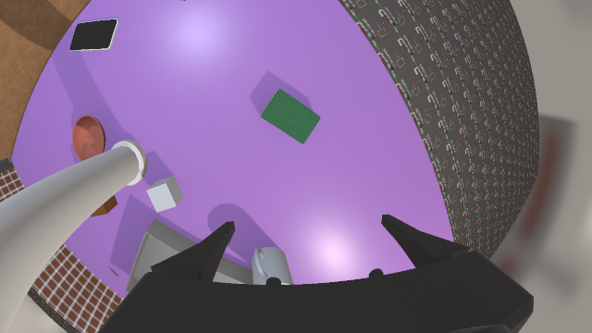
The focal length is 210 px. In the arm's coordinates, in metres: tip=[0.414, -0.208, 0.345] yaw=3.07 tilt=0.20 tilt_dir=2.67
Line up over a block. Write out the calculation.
Block: pixel (165, 193)
Where the gripper would land: (267, 145)
Error right in the image ≈ -0.195 m
Error up in the image ≈ -0.062 m
Image right, in the arm's axes = (cos(yaw), sin(yaw)) = (cos(3.07), sin(3.07)) = (-0.997, 0.072)
Image up, in the arm's axes = (-sin(yaw), cos(yaw)) = (-0.072, -0.997)
Move = error right × image right + error up × image up = -0.195 × (-0.997, 0.072) + (-0.062) × (-0.072, -0.997) = (0.199, 0.048) m
Target = tip + move = (0.414, -0.208) + (0.199, 0.048) = (0.613, -0.160) m
Length of the move = √(0.199² + 0.048²) = 0.205 m
Already lined up (within 0.02 m)? 0.205 ≥ 0.02, so no
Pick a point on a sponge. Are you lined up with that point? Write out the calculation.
Sponge: pixel (290, 116)
Where the gripper would land: (267, 145)
Error right in the image ≈ 0.040 m
Error up in the image ≈ 0.053 m
Image right, in the arm's axes = (cos(yaw), sin(yaw)) = (cos(3.07), sin(3.07)) = (-0.997, 0.072)
Image up, in the arm's axes = (-sin(yaw), cos(yaw)) = (-0.072, -0.997)
Move = error right × image right + error up × image up = 0.040 × (-0.997, 0.072) + 0.053 × (-0.072, -0.997) = (-0.044, -0.050) m
Target = tip + move = (0.414, -0.208) + (-0.044, -0.050) = (0.370, -0.258) m
Length of the move = √((-0.044)² + (-0.050)²) = 0.067 m
Lined up (within 0.02 m)? 0.067 ≥ 0.02, so no
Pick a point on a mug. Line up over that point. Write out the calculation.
Mug: pixel (270, 265)
Where the gripper would land: (267, 145)
Error right in the image ≈ -0.018 m
Error up in the image ≈ -0.228 m
Image right, in the arm's axes = (cos(yaw), sin(yaw)) = (cos(3.07), sin(3.07)) = (-0.997, 0.072)
Image up, in the arm's axes = (-sin(yaw), cos(yaw)) = (-0.072, -0.997)
Move = error right × image right + error up × image up = -0.018 × (-0.997, 0.072) + (-0.228) × (-0.072, -0.997) = (0.034, 0.226) m
Target = tip + move = (0.414, -0.208) + (0.034, 0.226) = (0.448, 0.018) m
Length of the move = √(0.034² + 0.226²) = 0.229 m
Already lined up (within 0.02 m)? 0.229 ≥ 0.02, so no
